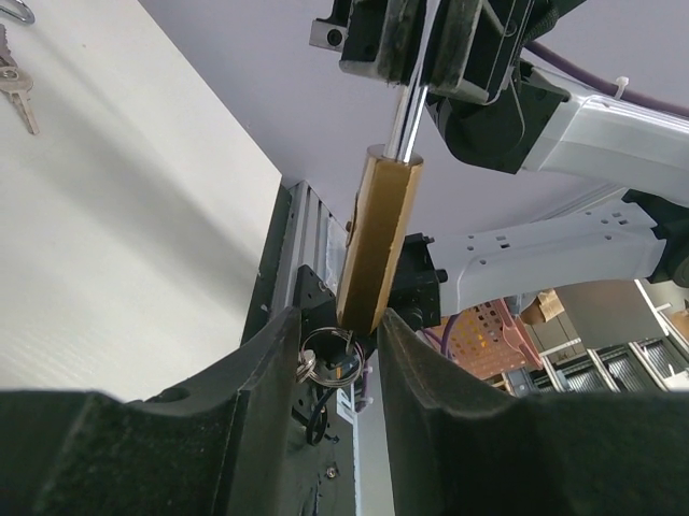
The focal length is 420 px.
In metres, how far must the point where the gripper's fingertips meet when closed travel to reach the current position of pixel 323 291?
0.370

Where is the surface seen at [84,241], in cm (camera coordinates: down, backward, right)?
(-1.4, -26.2, -16.6)

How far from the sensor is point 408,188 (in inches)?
3.93

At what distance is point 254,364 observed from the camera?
0.094 m

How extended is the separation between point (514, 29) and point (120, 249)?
0.265 m

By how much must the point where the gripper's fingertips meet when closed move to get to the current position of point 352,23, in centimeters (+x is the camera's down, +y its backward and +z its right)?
(-10.6, -0.1, 0.6)

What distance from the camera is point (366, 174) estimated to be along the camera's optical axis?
102mm

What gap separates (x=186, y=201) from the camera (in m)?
0.377

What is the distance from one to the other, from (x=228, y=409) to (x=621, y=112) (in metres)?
0.312

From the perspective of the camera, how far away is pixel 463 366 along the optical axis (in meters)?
0.914

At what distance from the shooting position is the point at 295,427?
351 mm

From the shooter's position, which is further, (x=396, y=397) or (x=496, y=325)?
(x=496, y=325)

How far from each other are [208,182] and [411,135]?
14.48 inches

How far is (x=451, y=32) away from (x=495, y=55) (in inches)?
3.07

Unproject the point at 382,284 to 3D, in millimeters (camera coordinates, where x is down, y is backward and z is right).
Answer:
(5, -109, 9)

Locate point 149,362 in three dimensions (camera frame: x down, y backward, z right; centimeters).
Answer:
(6.2, -26.1, -12.4)

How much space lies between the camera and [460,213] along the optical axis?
73.5 centimetres

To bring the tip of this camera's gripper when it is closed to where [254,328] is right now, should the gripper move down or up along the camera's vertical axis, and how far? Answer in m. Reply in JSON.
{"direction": "down", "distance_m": 0.044}

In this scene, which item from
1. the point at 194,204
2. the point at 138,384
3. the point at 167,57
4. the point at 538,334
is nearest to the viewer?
the point at 138,384

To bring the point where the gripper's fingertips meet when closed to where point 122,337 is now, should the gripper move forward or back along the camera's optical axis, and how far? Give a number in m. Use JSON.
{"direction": "forward", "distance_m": 0.104}

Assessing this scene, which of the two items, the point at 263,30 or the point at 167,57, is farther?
the point at 263,30

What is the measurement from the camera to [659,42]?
56.1 cm

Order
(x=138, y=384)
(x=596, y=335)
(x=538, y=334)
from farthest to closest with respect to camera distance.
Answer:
1. (x=538, y=334)
2. (x=596, y=335)
3. (x=138, y=384)

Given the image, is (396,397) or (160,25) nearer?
(396,397)

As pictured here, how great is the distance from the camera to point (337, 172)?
26.30 inches

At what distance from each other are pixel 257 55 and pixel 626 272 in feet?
1.649

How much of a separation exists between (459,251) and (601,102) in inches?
6.29
